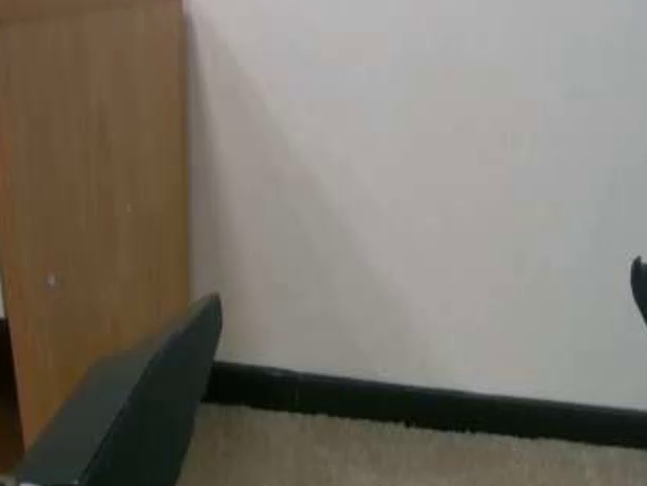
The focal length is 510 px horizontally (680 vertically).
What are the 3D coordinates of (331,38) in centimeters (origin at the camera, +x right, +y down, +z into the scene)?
(1.1, -18.8, 62.7)

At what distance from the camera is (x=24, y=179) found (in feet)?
1.210

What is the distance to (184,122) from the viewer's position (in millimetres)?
651

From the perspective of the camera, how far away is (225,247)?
0.718 meters

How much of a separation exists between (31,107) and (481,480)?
0.611 m

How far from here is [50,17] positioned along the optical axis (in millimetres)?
376

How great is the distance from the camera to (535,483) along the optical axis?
682 millimetres

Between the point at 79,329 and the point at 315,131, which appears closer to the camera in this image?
the point at 79,329

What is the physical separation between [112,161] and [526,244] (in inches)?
19.82

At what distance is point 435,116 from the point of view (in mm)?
635

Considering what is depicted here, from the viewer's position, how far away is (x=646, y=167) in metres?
0.617

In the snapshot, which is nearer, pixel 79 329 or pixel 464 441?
pixel 79 329

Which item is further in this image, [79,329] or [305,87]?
[305,87]

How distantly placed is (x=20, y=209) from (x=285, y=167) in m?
0.351

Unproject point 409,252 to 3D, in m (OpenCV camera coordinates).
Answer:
(0.119, 0.010, 0.688)

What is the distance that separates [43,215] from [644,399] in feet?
2.562

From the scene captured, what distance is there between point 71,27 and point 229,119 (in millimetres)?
276

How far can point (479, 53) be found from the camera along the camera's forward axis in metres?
0.608

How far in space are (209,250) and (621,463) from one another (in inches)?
25.49

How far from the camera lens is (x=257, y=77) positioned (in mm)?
650

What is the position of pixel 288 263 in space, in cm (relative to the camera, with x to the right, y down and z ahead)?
(-4.6, 2.2, 71.4)

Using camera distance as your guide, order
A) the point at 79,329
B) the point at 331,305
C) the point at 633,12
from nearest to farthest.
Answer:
1. the point at 79,329
2. the point at 633,12
3. the point at 331,305

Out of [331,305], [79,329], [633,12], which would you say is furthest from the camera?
[331,305]
